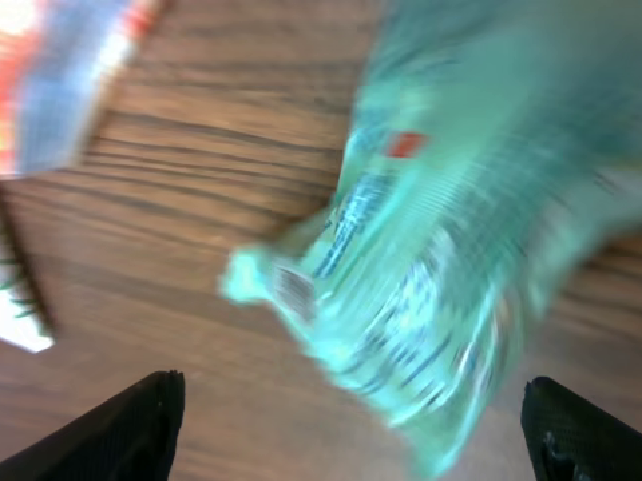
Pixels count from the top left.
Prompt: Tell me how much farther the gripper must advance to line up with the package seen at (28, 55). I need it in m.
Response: about 0.041 m

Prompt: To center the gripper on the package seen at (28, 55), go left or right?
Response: left

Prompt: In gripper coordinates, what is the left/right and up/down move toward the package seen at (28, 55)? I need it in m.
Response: left by 0.079 m, then up by 0.068 m

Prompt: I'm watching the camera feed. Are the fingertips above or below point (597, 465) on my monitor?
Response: above

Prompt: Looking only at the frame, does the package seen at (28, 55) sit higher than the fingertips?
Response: yes

